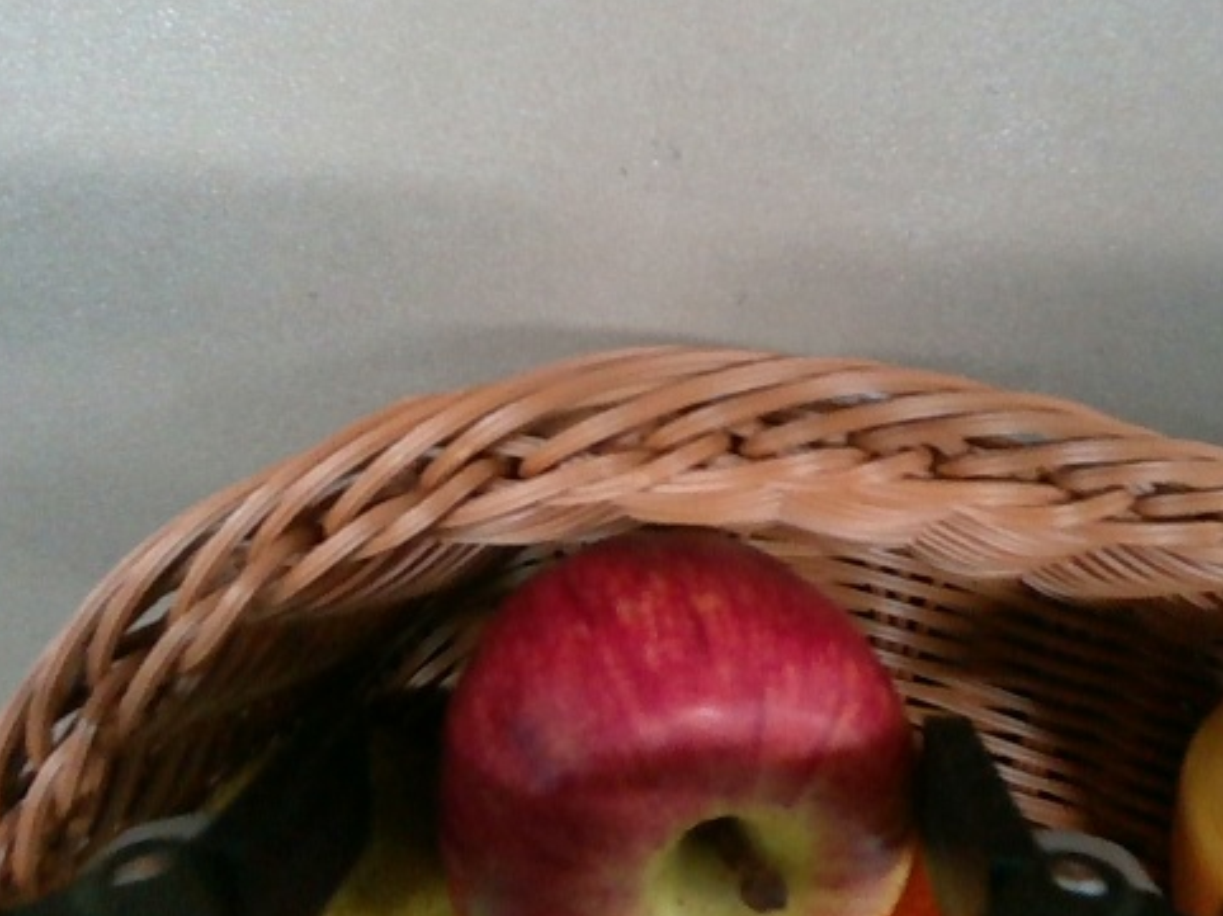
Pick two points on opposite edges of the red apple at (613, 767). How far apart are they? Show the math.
Actual span ≈ 6.5 cm
Endpoints: (442, 767), (909, 767)
Span in the image = 909 - 442 = 467 px
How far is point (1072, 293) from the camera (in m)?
0.181
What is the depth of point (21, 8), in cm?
16.6
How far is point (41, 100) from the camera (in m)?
0.169
